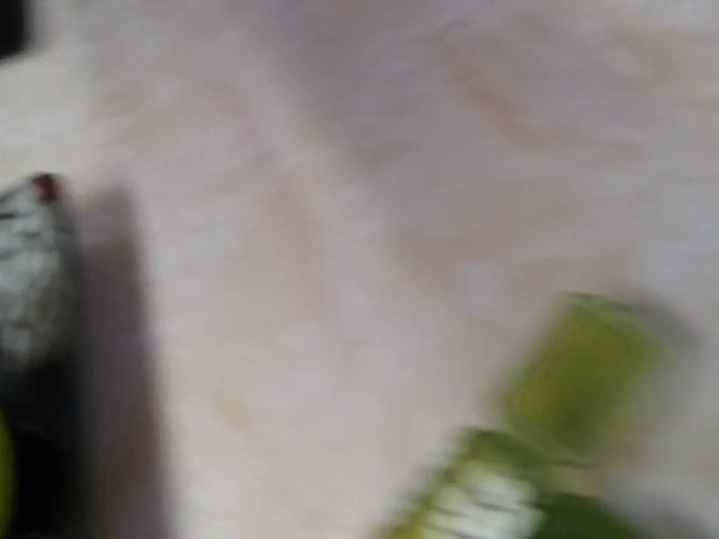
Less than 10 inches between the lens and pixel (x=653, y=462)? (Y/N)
Y

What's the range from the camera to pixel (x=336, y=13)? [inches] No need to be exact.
12 inches

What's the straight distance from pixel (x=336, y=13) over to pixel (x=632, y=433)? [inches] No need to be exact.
8 inches

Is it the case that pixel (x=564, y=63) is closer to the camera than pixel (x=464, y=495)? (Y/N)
N

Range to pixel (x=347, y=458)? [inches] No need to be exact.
9 inches

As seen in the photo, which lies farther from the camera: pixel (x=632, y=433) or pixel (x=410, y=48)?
pixel (x=410, y=48)

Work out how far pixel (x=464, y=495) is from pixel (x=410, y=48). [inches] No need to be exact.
7 inches

